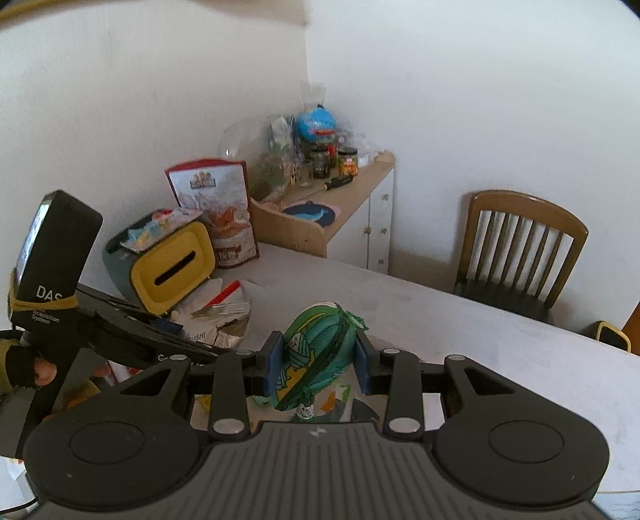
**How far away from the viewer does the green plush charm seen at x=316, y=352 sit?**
Roughly 116 mm.

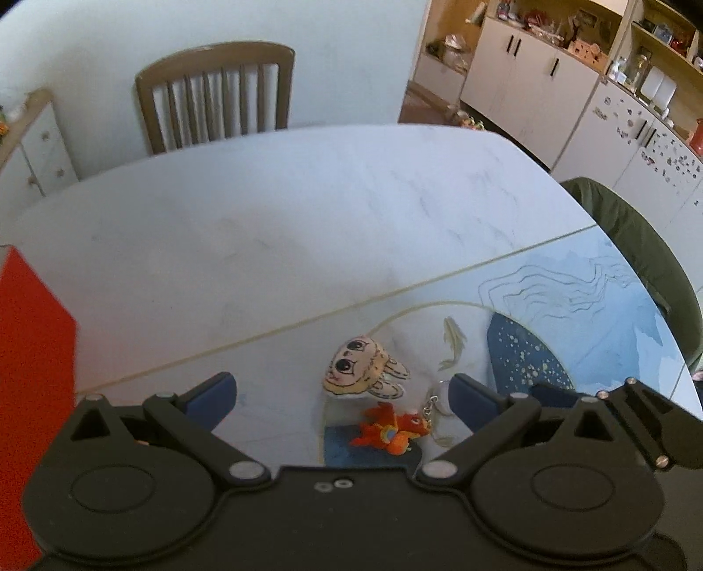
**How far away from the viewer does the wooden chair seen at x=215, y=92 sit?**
Roughly 744 mm.

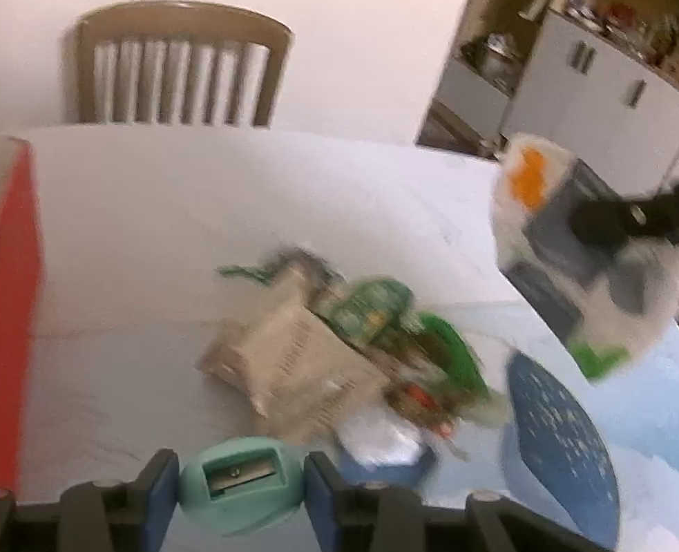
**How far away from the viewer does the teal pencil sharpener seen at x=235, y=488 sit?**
Roughly 118 mm.

